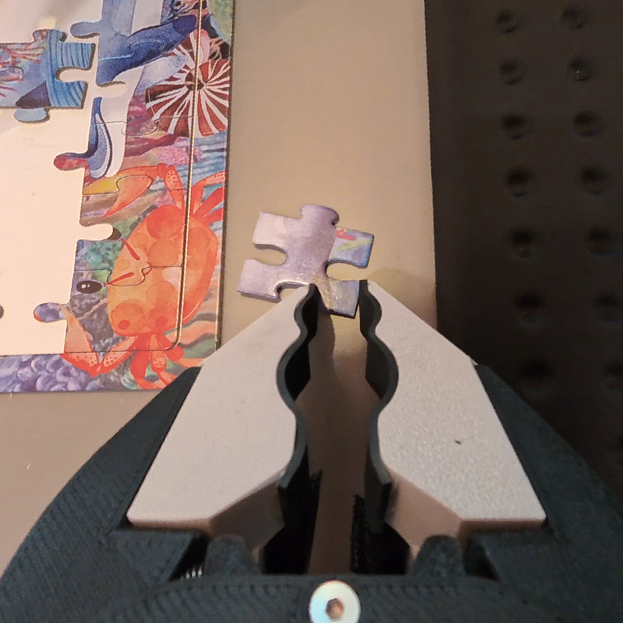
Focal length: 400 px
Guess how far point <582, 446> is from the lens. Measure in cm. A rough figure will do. 11 centimeters
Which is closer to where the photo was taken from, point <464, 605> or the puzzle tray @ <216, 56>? Point <464, 605>
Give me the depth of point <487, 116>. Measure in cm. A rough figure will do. 14 centimeters
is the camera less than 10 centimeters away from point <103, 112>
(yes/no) No
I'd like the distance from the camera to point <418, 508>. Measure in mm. 63 millimeters
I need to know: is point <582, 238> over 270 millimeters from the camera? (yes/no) No
